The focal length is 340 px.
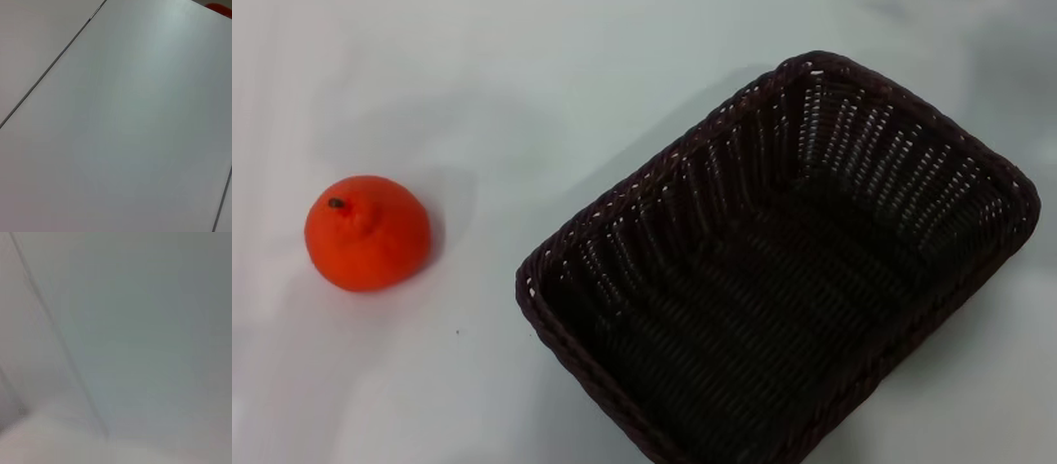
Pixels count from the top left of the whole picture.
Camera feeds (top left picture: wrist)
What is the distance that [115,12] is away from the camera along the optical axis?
2.376 ft

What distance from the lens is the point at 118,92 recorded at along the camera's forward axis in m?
0.613

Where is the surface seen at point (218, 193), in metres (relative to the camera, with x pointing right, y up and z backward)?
(0.162, -0.122, -0.542)

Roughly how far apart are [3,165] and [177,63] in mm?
375

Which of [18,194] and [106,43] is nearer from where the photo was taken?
[18,194]

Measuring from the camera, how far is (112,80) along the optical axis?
62.6cm

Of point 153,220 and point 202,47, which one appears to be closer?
point 153,220

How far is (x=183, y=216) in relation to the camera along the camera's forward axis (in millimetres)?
512

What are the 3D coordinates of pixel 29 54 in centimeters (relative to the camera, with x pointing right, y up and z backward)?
(-15.6, 11.2, -62.3)

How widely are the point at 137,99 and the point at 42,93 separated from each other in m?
0.166

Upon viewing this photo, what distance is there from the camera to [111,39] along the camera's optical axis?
2.229ft

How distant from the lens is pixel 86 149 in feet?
1.777

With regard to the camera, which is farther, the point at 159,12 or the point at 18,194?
the point at 159,12

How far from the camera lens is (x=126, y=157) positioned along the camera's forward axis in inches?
21.51

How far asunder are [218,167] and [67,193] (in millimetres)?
250

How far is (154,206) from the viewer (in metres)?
0.512

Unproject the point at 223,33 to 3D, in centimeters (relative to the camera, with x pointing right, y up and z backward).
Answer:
(23.4, 17.9, -74.8)

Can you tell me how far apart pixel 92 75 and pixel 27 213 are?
26.7 cm

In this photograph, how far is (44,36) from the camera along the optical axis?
2.138 ft

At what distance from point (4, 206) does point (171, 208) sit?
0.785 ft

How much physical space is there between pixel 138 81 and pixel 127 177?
0.192 m
